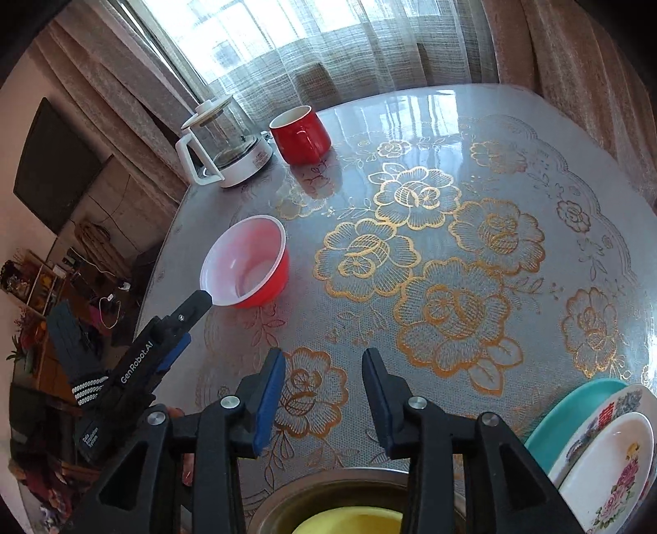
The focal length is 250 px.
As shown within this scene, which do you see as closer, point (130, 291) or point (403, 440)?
point (403, 440)

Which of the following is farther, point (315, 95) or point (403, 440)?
point (315, 95)

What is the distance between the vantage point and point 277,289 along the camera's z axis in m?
0.253

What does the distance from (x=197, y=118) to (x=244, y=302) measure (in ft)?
1.137

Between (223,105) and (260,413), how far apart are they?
0.479m

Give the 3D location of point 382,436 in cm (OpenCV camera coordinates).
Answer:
(2.0, 5.0, 7.2)

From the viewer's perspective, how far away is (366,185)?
0.321 meters

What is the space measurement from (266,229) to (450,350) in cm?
22.5

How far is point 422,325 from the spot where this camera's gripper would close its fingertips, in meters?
0.117

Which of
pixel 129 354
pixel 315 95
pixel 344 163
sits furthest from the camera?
pixel 315 95

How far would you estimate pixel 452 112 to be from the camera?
0.354 meters

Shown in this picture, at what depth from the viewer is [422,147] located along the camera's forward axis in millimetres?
325

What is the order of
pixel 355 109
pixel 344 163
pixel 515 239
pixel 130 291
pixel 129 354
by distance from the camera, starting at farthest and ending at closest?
pixel 130 291, pixel 355 109, pixel 344 163, pixel 515 239, pixel 129 354

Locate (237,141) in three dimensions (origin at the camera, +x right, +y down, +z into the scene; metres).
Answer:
(-0.172, -0.292, 0.426)

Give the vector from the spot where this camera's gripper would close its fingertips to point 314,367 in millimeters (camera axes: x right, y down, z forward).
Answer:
(-9, 38, 96)

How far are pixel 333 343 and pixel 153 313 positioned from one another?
13.18 inches

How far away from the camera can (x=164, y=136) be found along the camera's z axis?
0.642 meters

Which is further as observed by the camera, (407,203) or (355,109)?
(355,109)

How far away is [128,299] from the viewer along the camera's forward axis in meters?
1.279

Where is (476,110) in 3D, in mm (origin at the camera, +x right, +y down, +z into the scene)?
(301, -346, 337)

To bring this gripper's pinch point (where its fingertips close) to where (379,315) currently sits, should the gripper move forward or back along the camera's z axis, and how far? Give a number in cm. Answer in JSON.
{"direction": "forward", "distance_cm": 9.8}

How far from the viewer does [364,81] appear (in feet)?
2.053

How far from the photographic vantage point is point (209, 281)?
0.271 meters

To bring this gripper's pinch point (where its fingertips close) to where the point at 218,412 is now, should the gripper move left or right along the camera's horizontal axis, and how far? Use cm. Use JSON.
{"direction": "left", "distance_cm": 3.6}

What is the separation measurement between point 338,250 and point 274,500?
0.250 m

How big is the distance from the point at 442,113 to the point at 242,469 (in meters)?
0.623

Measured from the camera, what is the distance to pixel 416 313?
215mm
